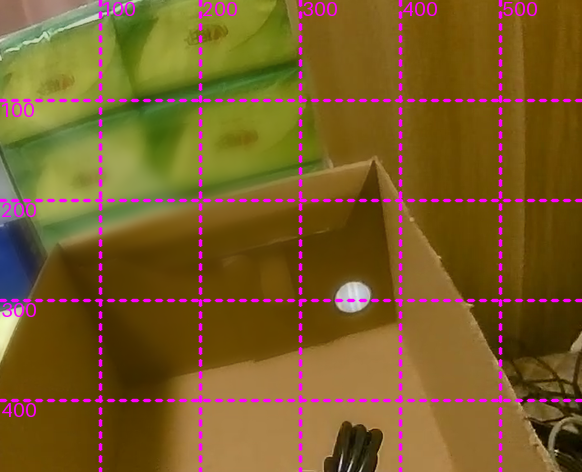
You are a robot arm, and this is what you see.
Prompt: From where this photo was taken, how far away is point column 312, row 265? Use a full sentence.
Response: From the viewpoint of this photo, point column 312, row 265 is 40.3 centimeters away.

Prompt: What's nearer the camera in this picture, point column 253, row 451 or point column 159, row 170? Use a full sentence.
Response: Weighing point column 253, row 451 against point column 159, row 170 for camera distance, the nearer is point column 253, row 451.

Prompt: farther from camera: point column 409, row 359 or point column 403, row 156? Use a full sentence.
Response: From the camera's viewpoint, the farther of point column 409, row 359 and point column 403, row 156 is point column 403, row 156.

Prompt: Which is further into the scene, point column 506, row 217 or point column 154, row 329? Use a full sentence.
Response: From the camera's viewpoint, the farther of point column 506, row 217 and point column 154, row 329 is point column 506, row 217.

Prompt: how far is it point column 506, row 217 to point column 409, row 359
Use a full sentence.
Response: In the real scene, point column 506, row 217 and point column 409, row 359 are separated by 48.9 centimeters, point to point.

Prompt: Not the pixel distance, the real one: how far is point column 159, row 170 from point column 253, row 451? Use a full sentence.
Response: The vector from point column 159, row 170 to point column 253, row 451 has a length of 25.0 centimeters.

